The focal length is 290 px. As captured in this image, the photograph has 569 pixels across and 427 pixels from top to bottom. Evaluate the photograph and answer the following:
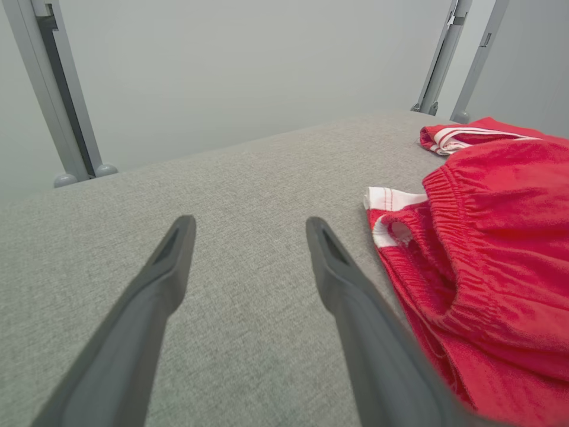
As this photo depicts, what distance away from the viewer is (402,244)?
19.9 centimetres

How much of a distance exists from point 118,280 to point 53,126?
429 millimetres

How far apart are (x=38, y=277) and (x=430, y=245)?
0.242 m

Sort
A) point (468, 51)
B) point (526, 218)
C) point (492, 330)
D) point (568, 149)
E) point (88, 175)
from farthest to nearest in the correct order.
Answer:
1. point (468, 51)
2. point (88, 175)
3. point (568, 149)
4. point (526, 218)
5. point (492, 330)

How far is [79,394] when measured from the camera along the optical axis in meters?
0.050

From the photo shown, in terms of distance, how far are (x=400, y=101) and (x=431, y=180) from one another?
83.4 cm

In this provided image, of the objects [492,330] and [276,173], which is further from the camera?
[276,173]

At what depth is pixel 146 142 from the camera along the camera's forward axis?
54.1 centimetres

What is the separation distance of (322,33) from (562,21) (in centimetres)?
59.9

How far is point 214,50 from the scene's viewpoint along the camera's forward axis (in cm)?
52.2

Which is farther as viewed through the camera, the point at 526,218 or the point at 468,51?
the point at 468,51

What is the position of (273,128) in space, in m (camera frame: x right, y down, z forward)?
(-0.027, -0.205, 0.698)

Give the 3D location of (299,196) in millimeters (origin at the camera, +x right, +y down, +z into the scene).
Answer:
(13, -15, 250)

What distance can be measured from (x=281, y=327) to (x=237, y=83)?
1.798 ft

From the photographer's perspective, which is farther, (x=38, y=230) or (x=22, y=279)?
(x=38, y=230)

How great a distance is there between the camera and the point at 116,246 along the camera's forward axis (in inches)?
7.38

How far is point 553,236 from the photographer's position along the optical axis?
0.531 feet

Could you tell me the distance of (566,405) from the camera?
13.2 centimetres

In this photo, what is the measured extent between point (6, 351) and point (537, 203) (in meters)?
0.290

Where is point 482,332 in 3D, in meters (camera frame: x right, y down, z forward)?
(0.093, 0.056, 0.143)

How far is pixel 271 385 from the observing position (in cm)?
13.1

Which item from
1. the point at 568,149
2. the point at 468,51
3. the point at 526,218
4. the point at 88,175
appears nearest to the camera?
the point at 526,218

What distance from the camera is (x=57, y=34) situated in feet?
1.236
